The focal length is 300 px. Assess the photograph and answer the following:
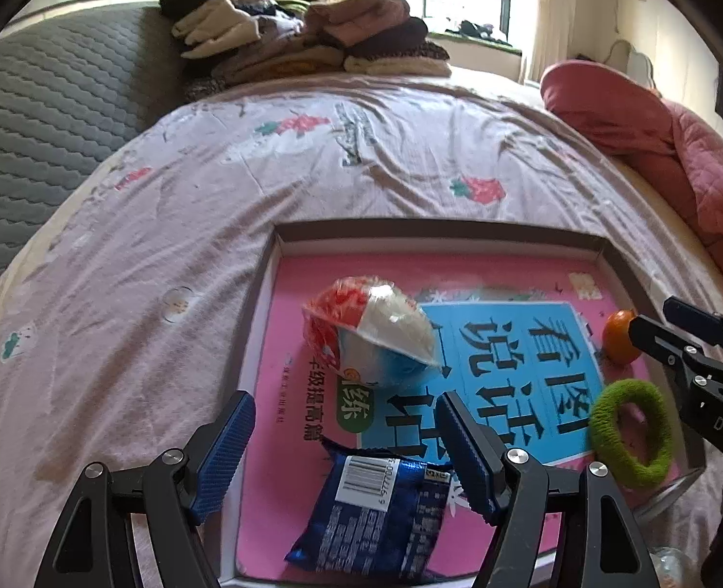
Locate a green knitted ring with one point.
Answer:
(606,421)

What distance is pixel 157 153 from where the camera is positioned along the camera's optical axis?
0.39 metres

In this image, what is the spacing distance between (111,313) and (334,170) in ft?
0.84

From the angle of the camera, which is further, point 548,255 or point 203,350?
point 548,255

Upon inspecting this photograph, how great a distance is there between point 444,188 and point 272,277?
0.653 ft

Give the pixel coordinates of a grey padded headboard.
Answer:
[37, 105]

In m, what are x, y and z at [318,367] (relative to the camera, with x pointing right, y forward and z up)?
(-0.024, 0.163, -0.041)

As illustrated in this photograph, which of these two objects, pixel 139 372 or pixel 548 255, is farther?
pixel 548 255

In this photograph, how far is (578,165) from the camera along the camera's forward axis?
1.203 ft

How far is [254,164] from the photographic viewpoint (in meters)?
0.32

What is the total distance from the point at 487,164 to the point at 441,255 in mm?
202

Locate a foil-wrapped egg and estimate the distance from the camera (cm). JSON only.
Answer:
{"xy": [372, 333], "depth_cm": 12.5}

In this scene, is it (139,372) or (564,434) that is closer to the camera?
(564,434)

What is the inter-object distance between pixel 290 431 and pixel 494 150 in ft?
1.38

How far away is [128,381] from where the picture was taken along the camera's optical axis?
0.477ft

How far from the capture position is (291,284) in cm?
20.3

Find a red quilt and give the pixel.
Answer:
(645, 129)

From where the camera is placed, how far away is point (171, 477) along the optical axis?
0.06m

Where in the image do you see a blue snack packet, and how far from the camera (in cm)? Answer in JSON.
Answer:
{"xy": [377, 513], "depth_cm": 9.2}

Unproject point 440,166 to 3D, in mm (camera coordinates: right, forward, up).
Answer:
(93, 320, 149)

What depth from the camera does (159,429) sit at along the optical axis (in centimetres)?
13.0

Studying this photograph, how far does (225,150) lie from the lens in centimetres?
35.5

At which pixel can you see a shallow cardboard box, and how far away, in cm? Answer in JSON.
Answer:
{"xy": [426, 229], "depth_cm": 21.5}
